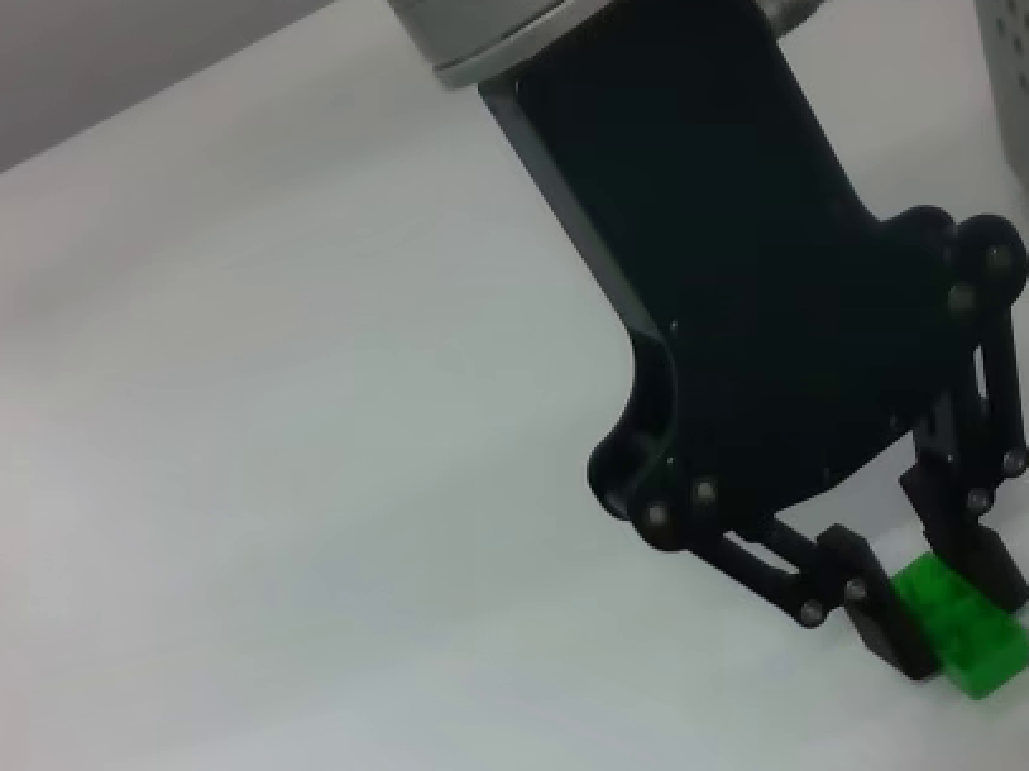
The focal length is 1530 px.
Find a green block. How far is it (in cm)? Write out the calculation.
Position in the image: (979, 643)
Opposite edges: (902, 568), (1009, 676)
Size in the image = sqrt((1009 - 902)^2 + (676 - 568)^2) = 152 px
Physical size ≈ 3.2 cm
Distance from the camera = focal length * physical size / size in the image = 1530 * 3.2 / 152 = 32.2 cm
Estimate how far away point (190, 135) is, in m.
0.62
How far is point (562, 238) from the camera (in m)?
0.47
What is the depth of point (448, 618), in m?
0.38
